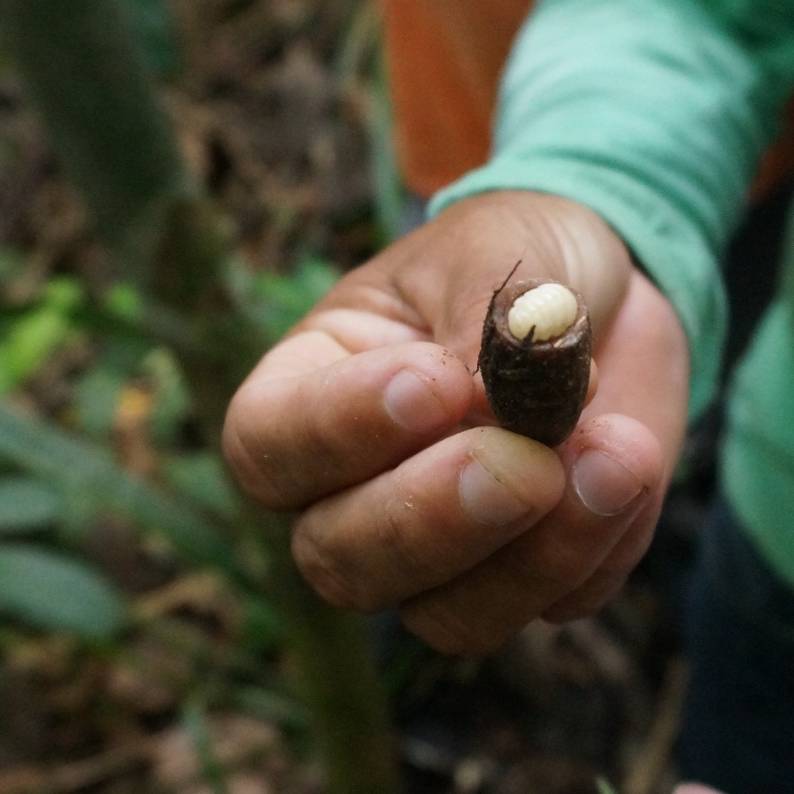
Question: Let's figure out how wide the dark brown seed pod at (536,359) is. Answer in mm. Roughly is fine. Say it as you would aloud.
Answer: Twenty-seven millimetres

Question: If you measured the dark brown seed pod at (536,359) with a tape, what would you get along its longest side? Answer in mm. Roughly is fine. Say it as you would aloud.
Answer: Forty-four millimetres

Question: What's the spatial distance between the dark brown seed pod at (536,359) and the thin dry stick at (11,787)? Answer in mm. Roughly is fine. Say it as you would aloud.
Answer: Five hundred eighty millimetres

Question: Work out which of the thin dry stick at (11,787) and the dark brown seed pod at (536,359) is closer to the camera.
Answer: The dark brown seed pod

